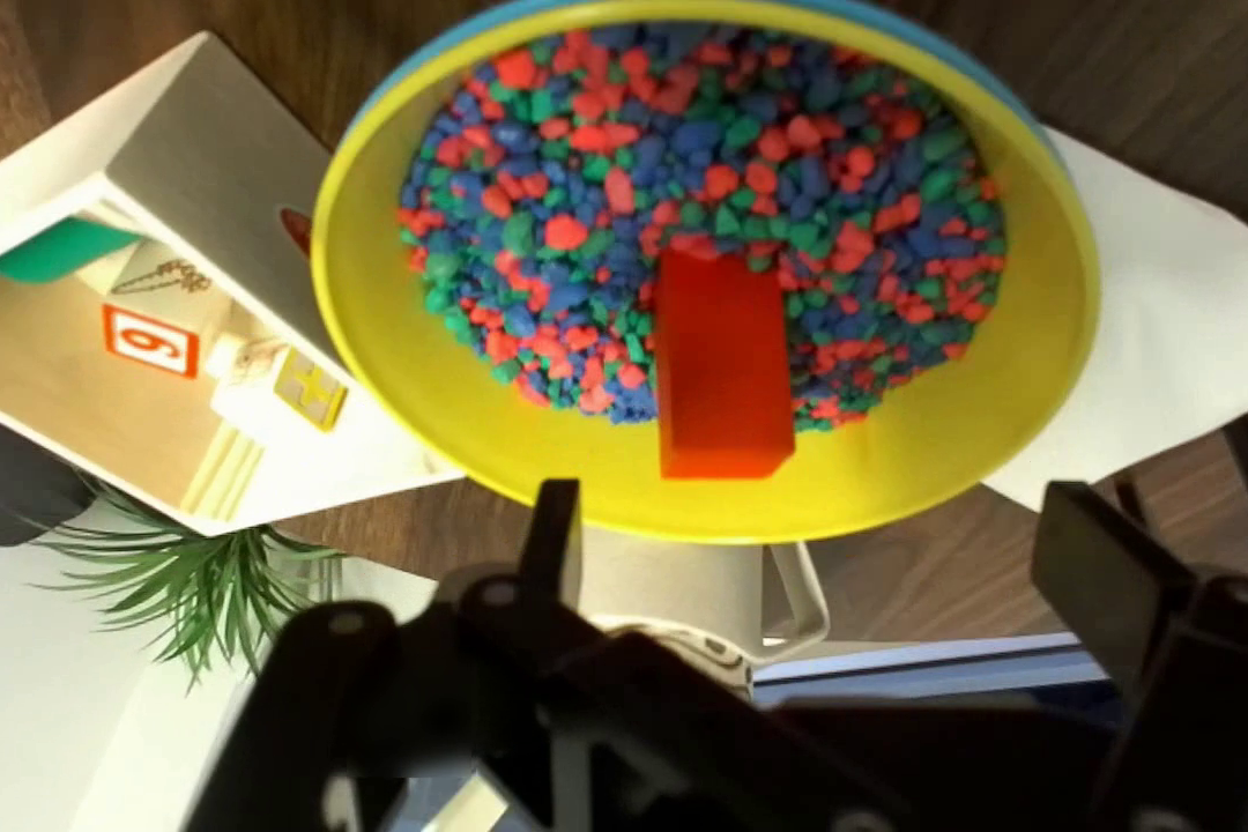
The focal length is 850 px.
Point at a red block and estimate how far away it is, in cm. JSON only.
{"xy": [723, 371], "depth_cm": 20.4}
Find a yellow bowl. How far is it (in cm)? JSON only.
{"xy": [885, 467], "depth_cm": 25.0}
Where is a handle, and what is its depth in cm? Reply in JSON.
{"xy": [802, 587], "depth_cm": 32.4}
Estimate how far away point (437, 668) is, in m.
0.11
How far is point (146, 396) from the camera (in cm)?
31.8
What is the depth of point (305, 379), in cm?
31.8
